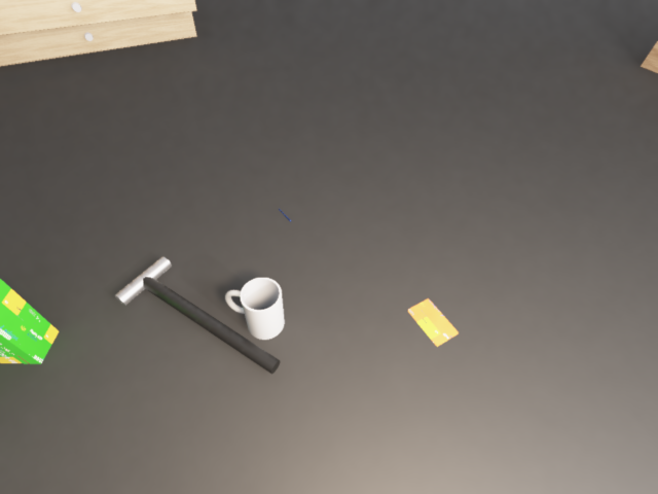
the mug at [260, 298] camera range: 65.1 centimeters
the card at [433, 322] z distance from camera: 67.5 centimeters
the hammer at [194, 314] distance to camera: 63.7 centimeters
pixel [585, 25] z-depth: 187.4 centimeters
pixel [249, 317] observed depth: 59.0 centimeters
